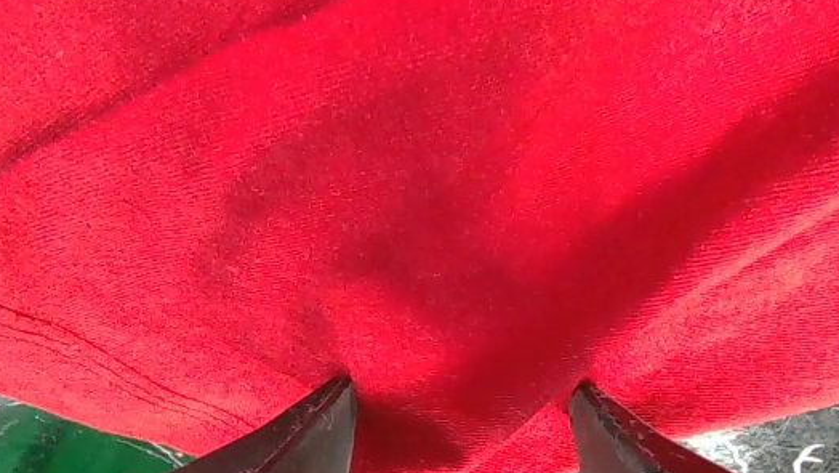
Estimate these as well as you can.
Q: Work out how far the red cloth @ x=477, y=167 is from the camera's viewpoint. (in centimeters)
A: 10
